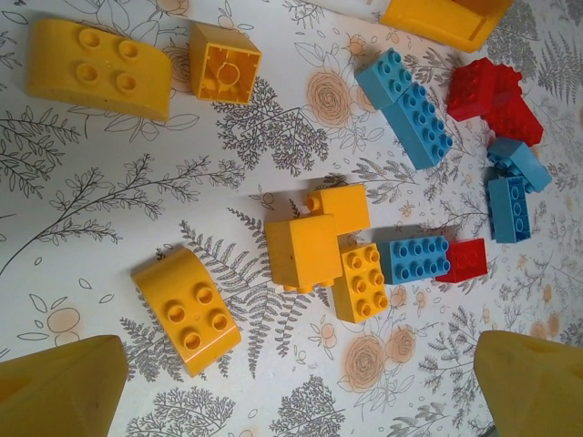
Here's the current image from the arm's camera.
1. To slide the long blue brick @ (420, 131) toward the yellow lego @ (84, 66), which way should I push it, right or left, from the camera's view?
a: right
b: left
b: left
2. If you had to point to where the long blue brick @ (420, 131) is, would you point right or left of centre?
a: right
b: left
a: right
